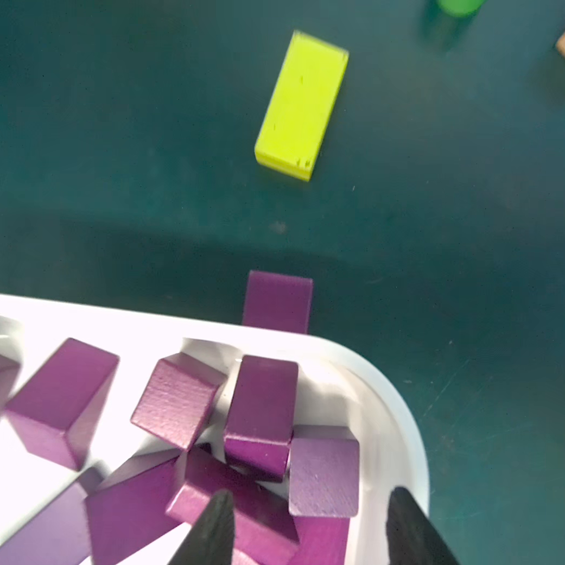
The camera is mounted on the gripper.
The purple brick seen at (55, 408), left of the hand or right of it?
left
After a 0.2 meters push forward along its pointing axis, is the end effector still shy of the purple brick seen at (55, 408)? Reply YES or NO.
NO
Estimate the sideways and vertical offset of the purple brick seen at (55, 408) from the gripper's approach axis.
0.114 meters left, 0.024 meters down
